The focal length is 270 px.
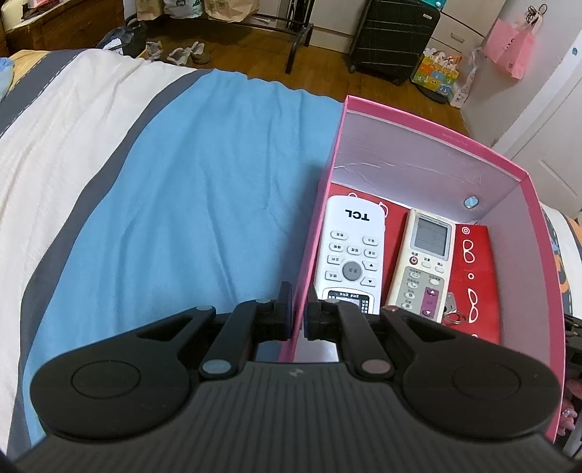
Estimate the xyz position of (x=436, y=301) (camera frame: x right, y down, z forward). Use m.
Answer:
(0.123, 0.064, 0.209)

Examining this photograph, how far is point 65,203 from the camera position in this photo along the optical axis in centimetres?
21.4

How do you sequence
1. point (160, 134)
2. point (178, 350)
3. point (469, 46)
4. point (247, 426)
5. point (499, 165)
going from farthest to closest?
point (469, 46) → point (160, 134) → point (499, 165) → point (178, 350) → point (247, 426)

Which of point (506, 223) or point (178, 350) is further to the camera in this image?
point (506, 223)

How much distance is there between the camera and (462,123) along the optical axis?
1.314 metres

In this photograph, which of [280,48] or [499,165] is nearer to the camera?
[499,165]

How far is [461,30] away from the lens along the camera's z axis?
1.046 meters

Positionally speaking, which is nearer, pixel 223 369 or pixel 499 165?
pixel 223 369

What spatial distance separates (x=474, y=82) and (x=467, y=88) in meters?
0.066

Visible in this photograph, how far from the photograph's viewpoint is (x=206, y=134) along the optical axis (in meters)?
0.300

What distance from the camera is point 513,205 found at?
8.39 inches

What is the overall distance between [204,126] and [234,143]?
49 mm

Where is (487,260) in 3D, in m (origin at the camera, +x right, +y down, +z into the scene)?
(0.206, 0.035, 0.239)

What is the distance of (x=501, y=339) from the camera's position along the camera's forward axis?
0.202 metres

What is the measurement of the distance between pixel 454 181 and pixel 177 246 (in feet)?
0.894

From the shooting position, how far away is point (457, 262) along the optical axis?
243 millimetres

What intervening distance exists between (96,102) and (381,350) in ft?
1.451

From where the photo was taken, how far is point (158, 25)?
1102 millimetres

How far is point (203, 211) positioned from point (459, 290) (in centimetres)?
26.0

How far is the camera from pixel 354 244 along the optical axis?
0.233 meters

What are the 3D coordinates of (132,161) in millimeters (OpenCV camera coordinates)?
(-180, -73, 260)

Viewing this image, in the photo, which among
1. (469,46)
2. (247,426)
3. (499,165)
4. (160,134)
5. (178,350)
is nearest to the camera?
(247,426)
